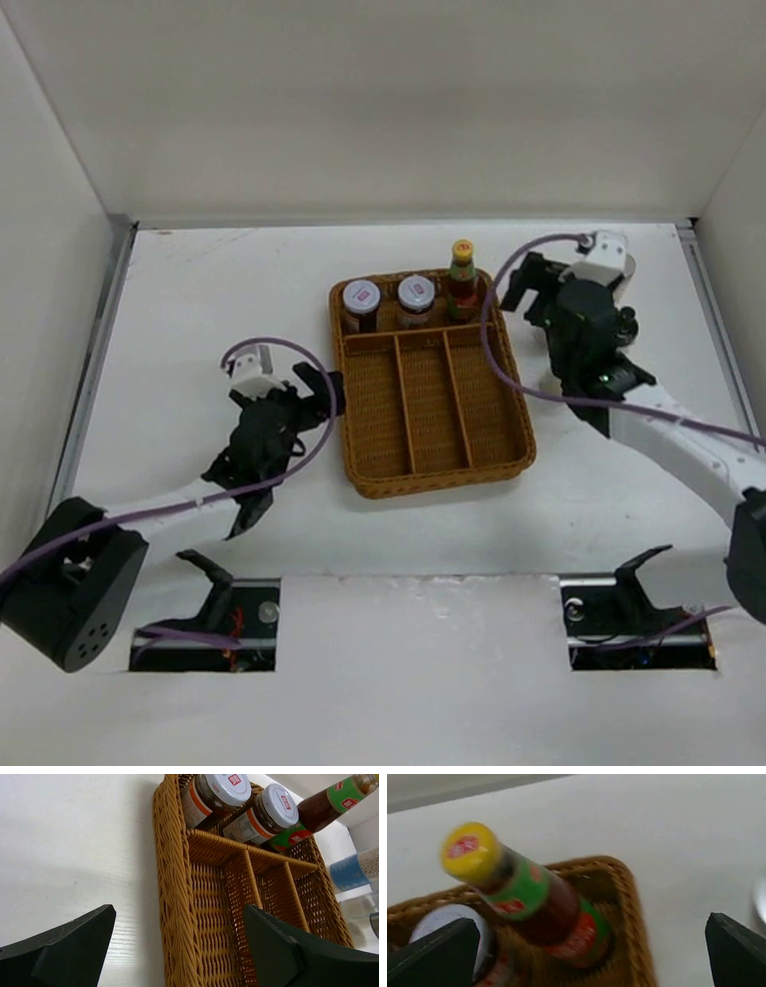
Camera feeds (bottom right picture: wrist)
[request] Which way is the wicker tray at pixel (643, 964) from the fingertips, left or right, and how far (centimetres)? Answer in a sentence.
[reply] The lateral offset of the wicker tray at pixel (643, 964) from the gripper fingertips is 3.4 centimetres to the right.
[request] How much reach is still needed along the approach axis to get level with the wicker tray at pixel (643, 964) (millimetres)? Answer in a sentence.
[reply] Along the tool axis, the wicker tray at pixel (643, 964) sits beyond the tool tip by 67 millimetres.
